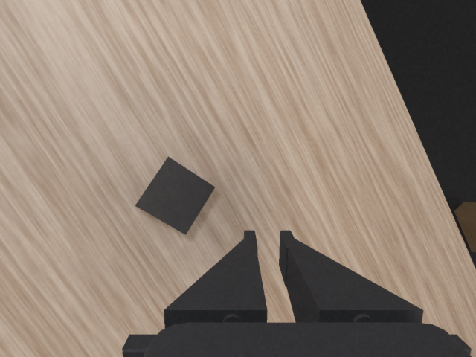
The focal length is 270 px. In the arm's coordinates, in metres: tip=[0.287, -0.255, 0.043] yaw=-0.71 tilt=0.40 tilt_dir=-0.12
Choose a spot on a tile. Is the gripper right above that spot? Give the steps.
Tile: at (175, 195)
Where the gripper would land: (211, 219)
Error right in the image ≈ -0.036 m
Error up in the image ≈ 0.023 m
Image right, in the arm's axes = (cos(yaw), sin(yaw)) = (cos(-0.71), sin(-0.71)) = (0.758, -0.652)
Image up, in the arm's axes = (-sin(yaw), cos(yaw)) = (0.652, 0.758)
Move = error right * image right + error up * image up = -0.036 * (0.758, -0.652) + 0.023 * (0.652, 0.758) = (-0.012, 0.041) m
Target = tip + move = (0.287, -0.255) + (-0.012, 0.041) = (0.275, -0.214) m
Distance to move = sqrt((-0.012)^2 + 0.041^2) = 0.043 m
Lined up (within 0.02 m)? 0.043 >= 0.02, so no
